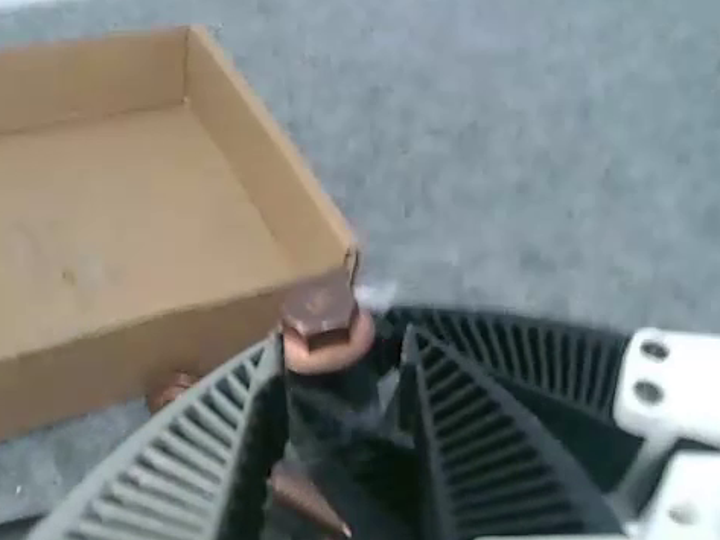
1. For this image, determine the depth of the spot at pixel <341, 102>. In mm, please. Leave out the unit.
397
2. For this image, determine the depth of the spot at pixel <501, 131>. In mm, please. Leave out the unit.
391
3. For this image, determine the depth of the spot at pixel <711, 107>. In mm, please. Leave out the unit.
424
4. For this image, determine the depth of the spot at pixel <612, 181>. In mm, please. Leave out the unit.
368
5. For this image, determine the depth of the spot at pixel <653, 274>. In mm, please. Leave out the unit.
322
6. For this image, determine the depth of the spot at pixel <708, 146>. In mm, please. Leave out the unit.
396
